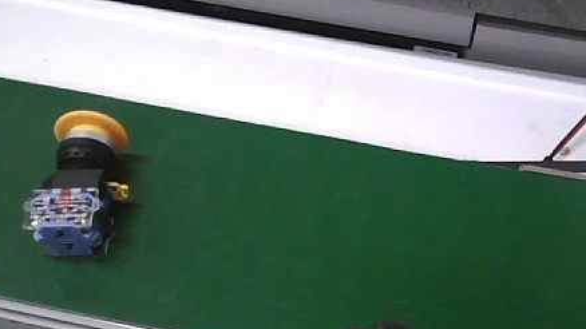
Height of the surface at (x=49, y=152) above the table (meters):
0.067
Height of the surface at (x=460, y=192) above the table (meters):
0.067
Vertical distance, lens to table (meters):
0.358
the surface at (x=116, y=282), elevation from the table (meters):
0.067
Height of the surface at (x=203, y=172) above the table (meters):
0.067
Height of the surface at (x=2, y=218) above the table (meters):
0.067
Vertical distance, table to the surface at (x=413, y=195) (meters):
0.068
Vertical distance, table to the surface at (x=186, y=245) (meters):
0.067
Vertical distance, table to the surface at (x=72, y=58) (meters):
0.000
